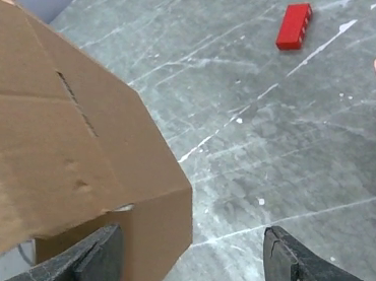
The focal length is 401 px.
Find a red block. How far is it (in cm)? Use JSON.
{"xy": [293, 25], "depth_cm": 48.4}
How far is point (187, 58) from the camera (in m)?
0.57
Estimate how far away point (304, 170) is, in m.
0.42
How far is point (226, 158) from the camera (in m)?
0.48
